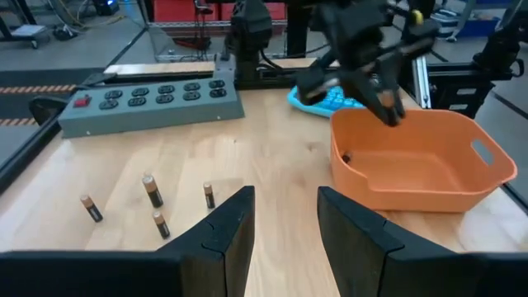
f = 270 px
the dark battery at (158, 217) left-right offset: 13cm to the left
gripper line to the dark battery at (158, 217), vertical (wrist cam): 12cm down
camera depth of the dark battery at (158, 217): 30cm
